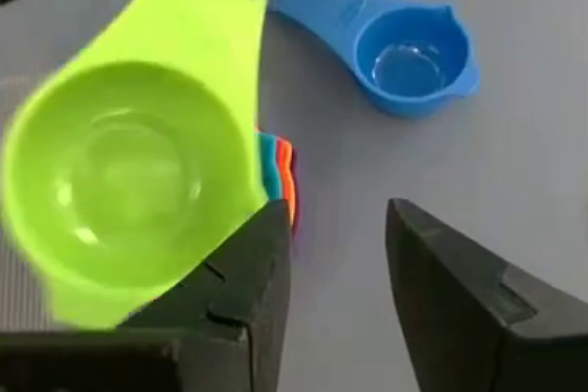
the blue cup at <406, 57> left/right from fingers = 4.8cm right.
